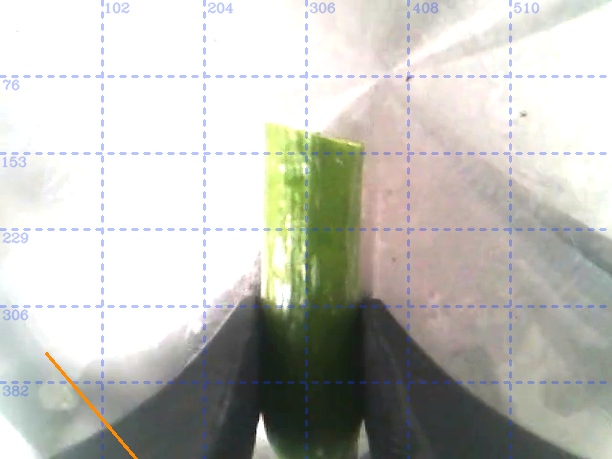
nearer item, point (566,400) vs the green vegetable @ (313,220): The green vegetable @ (313,220)
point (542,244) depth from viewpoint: 5.1 in
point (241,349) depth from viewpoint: 3.6 in
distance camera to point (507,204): 5.1 in
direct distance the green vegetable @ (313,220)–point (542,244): 2.7 in
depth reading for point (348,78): 5.1 in
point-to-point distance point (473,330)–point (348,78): 3.0 in
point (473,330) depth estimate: 5.0 in
